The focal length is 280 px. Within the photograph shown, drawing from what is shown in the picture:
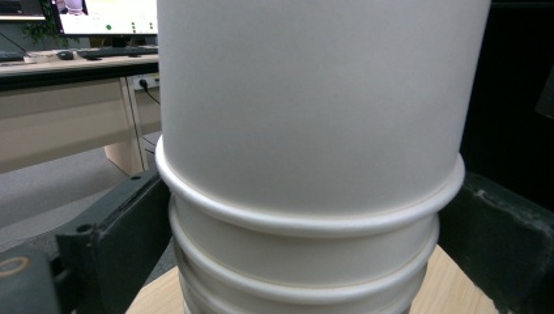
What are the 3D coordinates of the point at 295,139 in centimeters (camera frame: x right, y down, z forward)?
(0.3, -0.3, 4.6)

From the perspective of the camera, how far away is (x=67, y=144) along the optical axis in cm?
136.6

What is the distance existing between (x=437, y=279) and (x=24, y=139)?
1.604m

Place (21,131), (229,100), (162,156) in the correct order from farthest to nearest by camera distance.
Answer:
(21,131)
(162,156)
(229,100)

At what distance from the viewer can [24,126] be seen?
4.018 ft

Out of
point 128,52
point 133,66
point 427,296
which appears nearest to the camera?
point 427,296

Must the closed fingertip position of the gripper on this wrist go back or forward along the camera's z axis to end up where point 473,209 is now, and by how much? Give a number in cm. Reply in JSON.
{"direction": "back", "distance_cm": 3.9}

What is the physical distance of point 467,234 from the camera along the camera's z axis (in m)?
0.078

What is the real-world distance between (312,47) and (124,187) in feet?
0.215

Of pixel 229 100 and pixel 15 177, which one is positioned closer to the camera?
pixel 229 100

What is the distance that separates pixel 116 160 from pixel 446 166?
6.978ft

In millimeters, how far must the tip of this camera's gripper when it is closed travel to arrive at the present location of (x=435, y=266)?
418

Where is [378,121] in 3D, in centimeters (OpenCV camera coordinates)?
(1.6, -0.6, 4.6)

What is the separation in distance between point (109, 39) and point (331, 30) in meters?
2.041

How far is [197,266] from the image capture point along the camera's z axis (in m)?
0.065

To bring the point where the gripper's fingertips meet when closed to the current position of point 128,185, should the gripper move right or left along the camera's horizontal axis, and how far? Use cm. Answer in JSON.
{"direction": "left", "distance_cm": 5.2}

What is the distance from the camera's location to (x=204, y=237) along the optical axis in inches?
2.41

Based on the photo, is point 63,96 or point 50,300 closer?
point 50,300

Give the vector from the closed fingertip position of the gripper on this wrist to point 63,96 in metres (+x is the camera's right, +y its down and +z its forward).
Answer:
(-0.988, -0.288, 1.174)

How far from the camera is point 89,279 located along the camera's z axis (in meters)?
0.061

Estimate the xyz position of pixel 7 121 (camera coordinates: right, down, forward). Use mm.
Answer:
(-1129, -153, 1179)

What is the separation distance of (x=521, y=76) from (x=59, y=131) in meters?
1.802

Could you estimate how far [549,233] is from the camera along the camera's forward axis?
0.060 meters

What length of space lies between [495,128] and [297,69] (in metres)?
1.064

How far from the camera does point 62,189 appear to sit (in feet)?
5.606

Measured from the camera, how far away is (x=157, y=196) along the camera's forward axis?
8.3cm
